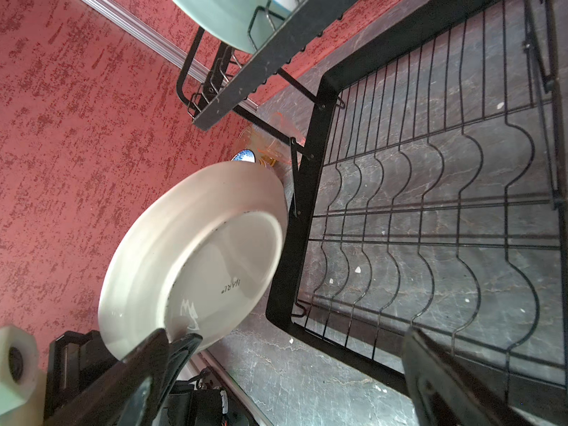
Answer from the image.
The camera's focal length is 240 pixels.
Give me the range from the camera to the point at <419, 372>. (Unit: cm)
Looks like 8.2 centimetres.

Estimate, in the real 3D scene, the distance from the point at <214, 146> to the point at <40, 35>. (Unit: cm)
approx 46.0 centimetres

Need depth of the point at <135, 400> from the camera. (Unit: cm)
Its depth is about 8.1 centimetres.

What distance is the point at <63, 301> from the camera at? (Unit: cm)
The camera is 55.9 centimetres from the point at <63, 301>.

